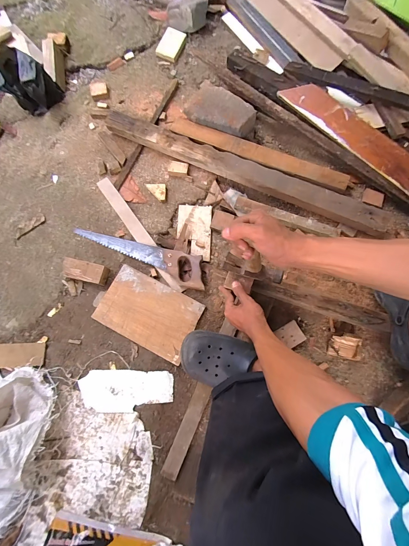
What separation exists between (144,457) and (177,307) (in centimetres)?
37.2

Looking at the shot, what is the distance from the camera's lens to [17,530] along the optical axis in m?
0.592

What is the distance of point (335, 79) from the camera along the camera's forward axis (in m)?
0.801

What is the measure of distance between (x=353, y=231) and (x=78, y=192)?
82.7cm

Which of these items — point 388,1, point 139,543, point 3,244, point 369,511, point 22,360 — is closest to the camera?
point 369,511

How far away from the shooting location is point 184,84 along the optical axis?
928mm

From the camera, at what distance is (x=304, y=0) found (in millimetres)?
884

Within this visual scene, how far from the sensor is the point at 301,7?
890 millimetres

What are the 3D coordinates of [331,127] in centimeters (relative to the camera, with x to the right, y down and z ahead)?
(38.0, -43.2, 75.5)

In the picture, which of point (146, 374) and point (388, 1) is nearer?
point (146, 374)

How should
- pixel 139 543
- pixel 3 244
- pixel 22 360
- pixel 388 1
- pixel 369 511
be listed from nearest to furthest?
pixel 369 511 → pixel 139 543 → pixel 22 360 → pixel 3 244 → pixel 388 1

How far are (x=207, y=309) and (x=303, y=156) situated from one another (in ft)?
1.931

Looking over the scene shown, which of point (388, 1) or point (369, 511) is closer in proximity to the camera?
point (369, 511)

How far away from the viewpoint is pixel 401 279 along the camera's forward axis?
29.1 centimetres

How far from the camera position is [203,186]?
2.647 ft

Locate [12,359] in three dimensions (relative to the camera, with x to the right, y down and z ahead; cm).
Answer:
(-49.9, 22.7, 69.1)

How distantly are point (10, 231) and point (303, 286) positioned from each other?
33.84 inches

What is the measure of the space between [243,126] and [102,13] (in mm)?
799

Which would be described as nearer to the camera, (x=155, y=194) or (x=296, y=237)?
(x=296, y=237)

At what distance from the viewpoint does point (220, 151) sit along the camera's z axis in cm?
76.7

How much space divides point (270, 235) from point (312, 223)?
444 millimetres

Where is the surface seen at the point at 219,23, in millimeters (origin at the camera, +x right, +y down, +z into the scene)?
(59, -919, 970)

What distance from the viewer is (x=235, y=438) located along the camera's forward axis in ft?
0.935
